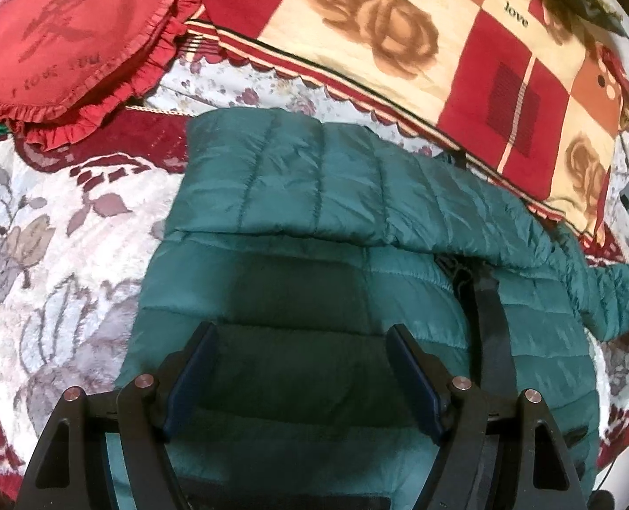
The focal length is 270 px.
Give the pixel coordinates of a dark green quilted puffer jacket.
[305, 255]
Say the depth of point [393, 448]. Answer in mm. Roughly is fine.
106 millimetres
distance from camera to point [317, 231]? Answer in mm. Roughly is fine.
167 millimetres
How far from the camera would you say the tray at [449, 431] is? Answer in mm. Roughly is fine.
No tray in this image
